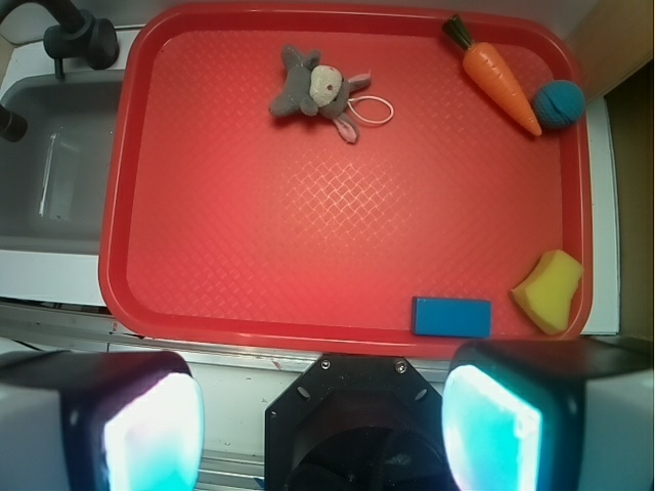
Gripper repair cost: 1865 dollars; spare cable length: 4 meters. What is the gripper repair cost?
The gripper repair cost is 1865 dollars.
Give the depth of the yellow sponge near <550, 292> relative to the camera. Answer in cm. Roughly is fine. Tell me briefly.
About 26cm from the camera.
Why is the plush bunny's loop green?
The loop on the plush bunny is white, not green.
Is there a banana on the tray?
No, there isn't.
Along the viewing direction, how far away is the orange carrot near <499, 82>? Answer in cm. Roughly is fine. Tell me briefly.
I'd estimate 28cm.
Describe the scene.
A red tray holds a grey plush bunny, an orange carrot, a blue ball, a blue block and a yellow piece that looks like foam. A grey sink with a dark faucet is on the left, and black gripper parts with bright glowing pads are at the bottom.
what is distance of point <418, 288> to the camera
Answer in cm. Roughly is fine. Tell me briefly.
Close to 29cm.
